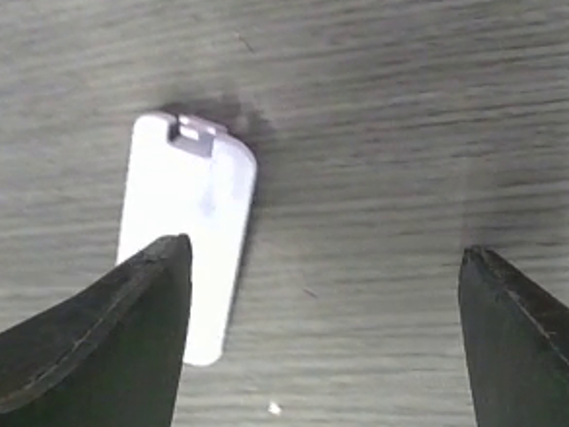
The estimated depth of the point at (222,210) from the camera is sixteen centimetres.
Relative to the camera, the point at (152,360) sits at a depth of twelve centimetres.
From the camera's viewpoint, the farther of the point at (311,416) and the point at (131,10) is the point at (311,416).
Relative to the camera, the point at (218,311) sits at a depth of seventeen centimetres.
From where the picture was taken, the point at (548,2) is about thirteen centimetres away.
